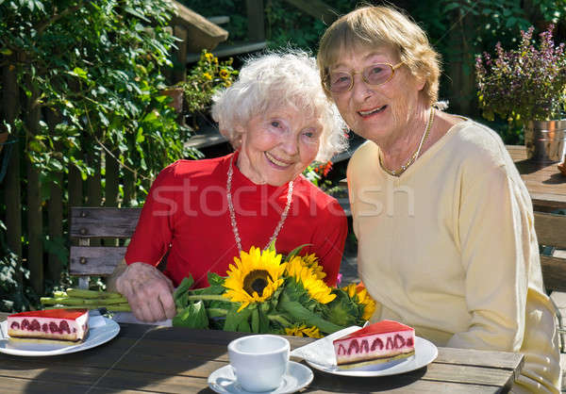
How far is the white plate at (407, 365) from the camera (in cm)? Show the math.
Edge pixels: (320, 371), (437, 348)
Physical size ≈ 25.9 cm
Apparent size = √((437 − 320)² + (371 − 348)²) = 119 px
Focal length ≈ 730 px
Depth = focal length × physical size ÷ apparent size = 730 × 25.9 ÷ 119 = 158.9 cm
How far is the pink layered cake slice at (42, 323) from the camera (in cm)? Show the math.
Edge pixels: (6, 321), (88, 325)
Physical size ≈ 20.0 cm
Apparent size = √((88 − 6)² + (325 − 321)²) = 82 px
Depth = focal length × physical size ÷ apparent size = 730 × 20.0 ÷ 82 = 178.0 cm
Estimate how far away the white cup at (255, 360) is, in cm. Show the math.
Edge pixels: (228, 354), (289, 354)
Physical size ≈ 12.5 cm
Apparent size = 289 − 228 = 61 px
Depth = focal length × physical size ÷ apparent size = 730 × 12.5 ÷ 61 = 149.6 cm
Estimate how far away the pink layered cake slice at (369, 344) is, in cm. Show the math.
Edge pixels: (334, 351), (415, 335)
Physical size ≈ 18.1 cm
Apparent size = √((415 − 334)² + (351 − 335)²) = 83 px
Depth = focal length × physical size ÷ apparent size = 730 × 18.1 ÷ 83 = 159.2 cm
